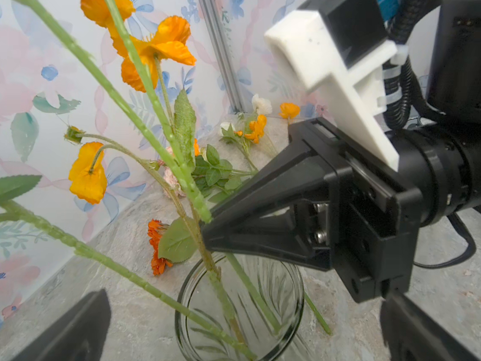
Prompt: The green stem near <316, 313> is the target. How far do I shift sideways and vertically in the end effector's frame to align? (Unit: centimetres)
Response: right 9.7 cm, down 27.9 cm

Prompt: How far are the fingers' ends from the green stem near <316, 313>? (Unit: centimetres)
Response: 34.7 cm

